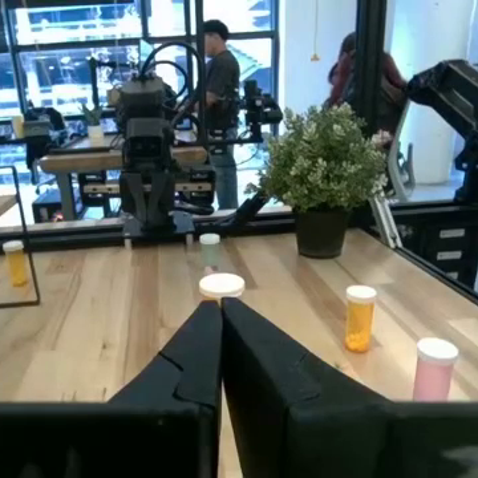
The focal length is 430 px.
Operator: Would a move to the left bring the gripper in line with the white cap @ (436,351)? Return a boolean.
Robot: False
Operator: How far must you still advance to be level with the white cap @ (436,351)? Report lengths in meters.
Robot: 0.169 meters or so.
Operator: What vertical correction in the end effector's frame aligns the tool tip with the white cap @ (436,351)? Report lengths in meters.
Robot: The gripper should go 0.124 meters down.
